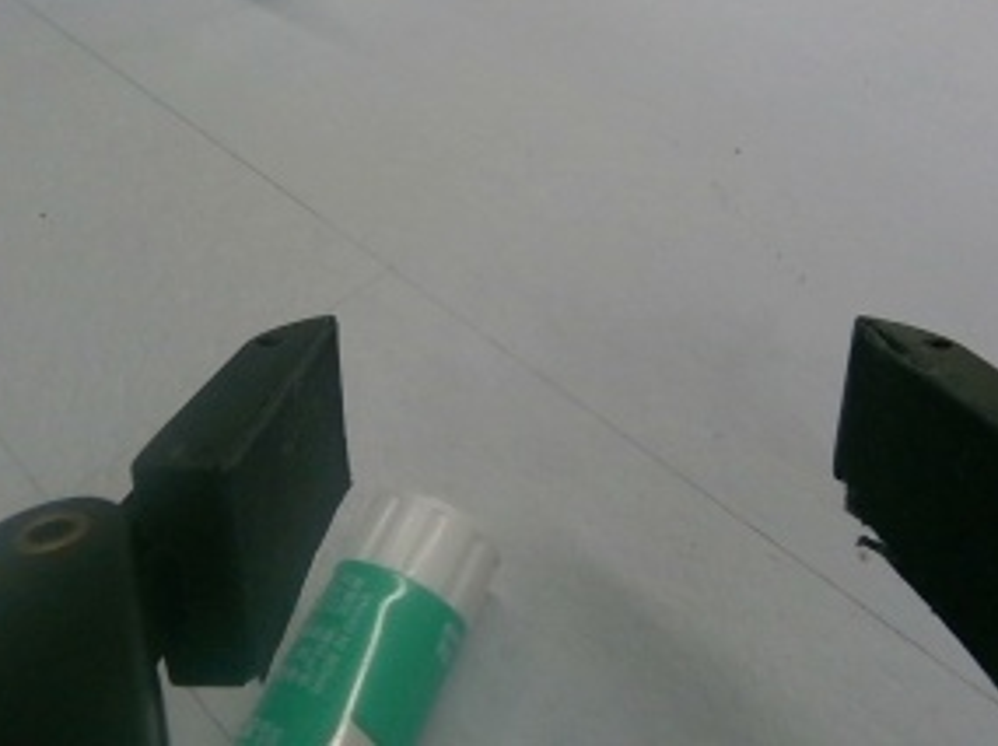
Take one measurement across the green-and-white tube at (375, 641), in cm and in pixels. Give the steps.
Real span ≈ 2.4 cm
Edges: (313, 609), (446, 679)
Apparent span = sqrt((446 - 313)^2 + (679 - 609)^2) = 150 px
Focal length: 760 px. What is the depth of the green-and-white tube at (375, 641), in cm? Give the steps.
Distance from the camera = focal length * real span / apparent span = 760 * 2.4 / 150 = 12.2 cm
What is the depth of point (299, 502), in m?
0.084
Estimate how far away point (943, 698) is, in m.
0.138
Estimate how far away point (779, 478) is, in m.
0.165
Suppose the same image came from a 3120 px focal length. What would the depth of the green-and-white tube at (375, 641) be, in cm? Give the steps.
Distance from the camera = focal length * real span / apparent span = 3120 * 2.4 / 150 = 49.9 cm
